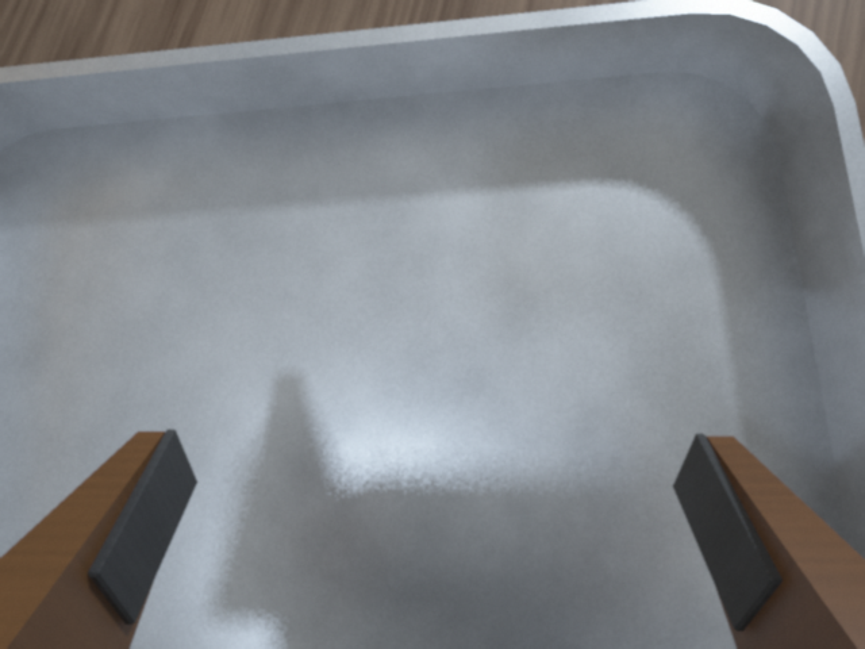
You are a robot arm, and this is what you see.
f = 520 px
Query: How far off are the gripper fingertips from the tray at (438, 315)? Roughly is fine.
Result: ~0.05 m
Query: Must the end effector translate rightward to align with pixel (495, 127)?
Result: yes
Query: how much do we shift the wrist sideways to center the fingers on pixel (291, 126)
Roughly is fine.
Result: left 0.04 m
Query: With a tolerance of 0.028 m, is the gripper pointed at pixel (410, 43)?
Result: no
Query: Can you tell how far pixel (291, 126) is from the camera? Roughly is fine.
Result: ~0.15 m
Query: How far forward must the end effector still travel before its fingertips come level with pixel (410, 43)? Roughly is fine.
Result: ~0.08 m
